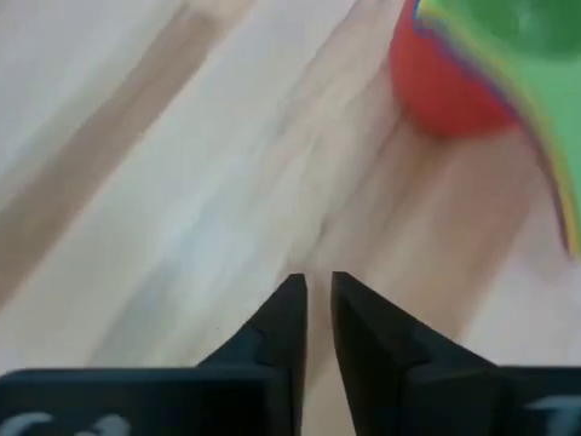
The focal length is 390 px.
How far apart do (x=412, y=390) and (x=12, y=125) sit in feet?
0.703

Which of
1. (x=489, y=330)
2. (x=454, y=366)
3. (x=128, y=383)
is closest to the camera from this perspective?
(x=128, y=383)

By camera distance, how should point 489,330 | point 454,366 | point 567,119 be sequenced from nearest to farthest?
1. point 454,366
2. point 567,119
3. point 489,330

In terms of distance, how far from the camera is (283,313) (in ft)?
0.257

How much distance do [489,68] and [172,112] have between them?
0.459ft

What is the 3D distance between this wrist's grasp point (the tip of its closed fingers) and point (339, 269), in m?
0.074

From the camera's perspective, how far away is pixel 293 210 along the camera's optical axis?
18.7 centimetres

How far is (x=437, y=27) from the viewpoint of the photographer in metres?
0.143

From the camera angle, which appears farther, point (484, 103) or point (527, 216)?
point (527, 216)

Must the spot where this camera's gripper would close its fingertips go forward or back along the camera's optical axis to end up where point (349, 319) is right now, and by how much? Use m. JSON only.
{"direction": "back", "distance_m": 0.026}

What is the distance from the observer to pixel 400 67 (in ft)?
0.593

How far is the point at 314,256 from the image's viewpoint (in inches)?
7.20

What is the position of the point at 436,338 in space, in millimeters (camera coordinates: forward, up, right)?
(69, -21, 25)

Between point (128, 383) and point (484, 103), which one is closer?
point (128, 383)

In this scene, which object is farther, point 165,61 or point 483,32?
point 165,61

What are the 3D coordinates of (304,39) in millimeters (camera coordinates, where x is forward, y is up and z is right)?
(207, 94, 7)

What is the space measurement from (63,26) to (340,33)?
5.71 inches

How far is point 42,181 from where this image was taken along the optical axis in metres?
0.183

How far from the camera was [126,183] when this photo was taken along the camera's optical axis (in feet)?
0.607

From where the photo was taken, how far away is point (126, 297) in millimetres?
174

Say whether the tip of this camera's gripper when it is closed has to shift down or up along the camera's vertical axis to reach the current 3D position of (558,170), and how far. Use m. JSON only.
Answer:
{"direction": "up", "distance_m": 0.037}

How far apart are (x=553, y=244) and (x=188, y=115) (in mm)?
189

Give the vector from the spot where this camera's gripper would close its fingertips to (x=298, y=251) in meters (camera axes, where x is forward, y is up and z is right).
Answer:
(0.073, 0.005, -0.004)

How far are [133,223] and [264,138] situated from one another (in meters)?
0.074

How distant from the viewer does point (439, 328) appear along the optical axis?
0.588 ft

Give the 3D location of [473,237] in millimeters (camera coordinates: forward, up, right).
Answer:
(189, -10, 88)

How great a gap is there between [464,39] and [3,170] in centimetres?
20.7
